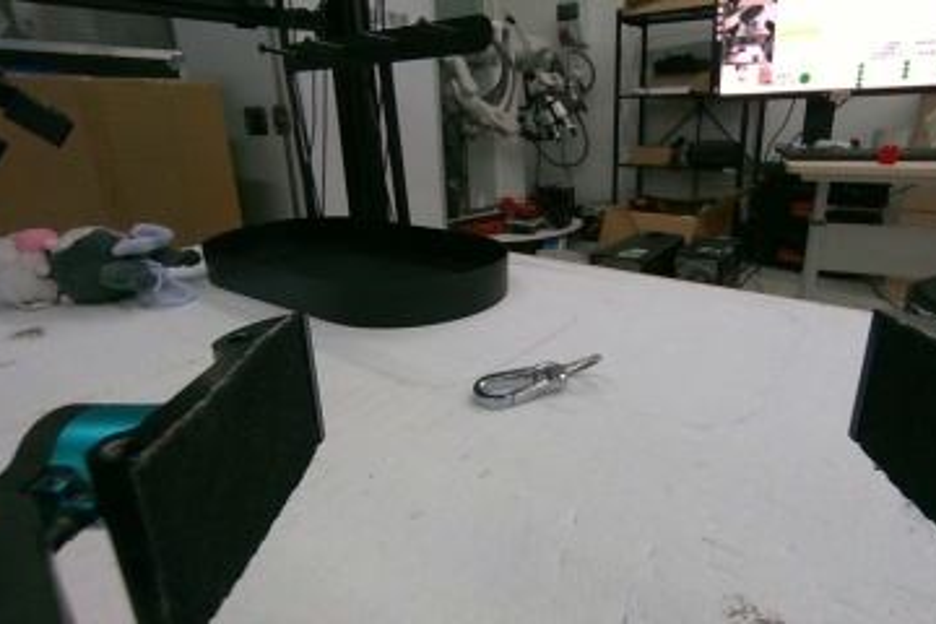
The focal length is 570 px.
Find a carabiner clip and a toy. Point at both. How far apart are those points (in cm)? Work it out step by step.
Carabiner clip: pixel (516, 386), depth: about 28.6 cm
Toy: pixel (9, 253), depth: about 41.5 cm
Difference across the image: about 38.6 cm
Depth difference = 41.5 - 28.6 = 12.9 cm
Distance = sqrt(difference across the image^2 + depth difference^2) = sqrt(38.6^2 + 12.9^2) = 40.7 cm
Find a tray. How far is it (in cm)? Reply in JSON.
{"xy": [370, 256], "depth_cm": 54.7}
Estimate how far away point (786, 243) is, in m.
2.671
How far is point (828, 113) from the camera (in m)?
1.607
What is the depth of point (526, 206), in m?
3.105
